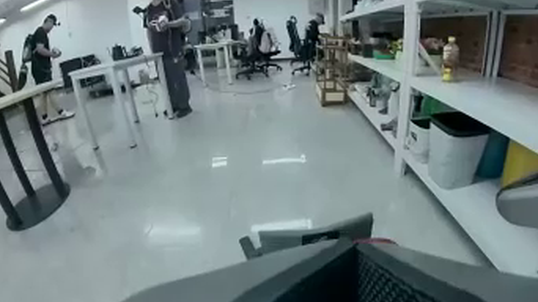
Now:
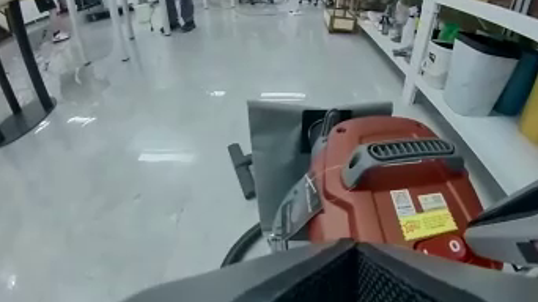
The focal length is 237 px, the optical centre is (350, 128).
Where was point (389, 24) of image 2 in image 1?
[375, 95]
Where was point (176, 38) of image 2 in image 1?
[179, 122]
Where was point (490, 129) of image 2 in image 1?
[473, 199]
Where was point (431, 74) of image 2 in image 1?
[415, 151]
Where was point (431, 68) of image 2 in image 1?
[414, 146]
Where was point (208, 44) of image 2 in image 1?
[209, 124]
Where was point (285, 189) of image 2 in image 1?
hidden
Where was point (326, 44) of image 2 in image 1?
[320, 117]
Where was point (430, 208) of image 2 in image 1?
out of view
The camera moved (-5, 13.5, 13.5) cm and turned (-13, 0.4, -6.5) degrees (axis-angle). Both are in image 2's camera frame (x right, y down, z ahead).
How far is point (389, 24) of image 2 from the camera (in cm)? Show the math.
In image 1: (375, 95)
Lens distortion: too large to triangulate
Estimated depth: about 187.5 cm
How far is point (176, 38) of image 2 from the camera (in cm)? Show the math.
In image 1: (179, 122)
Lens distortion: too large to triangulate
Estimated depth: about 205.7 cm
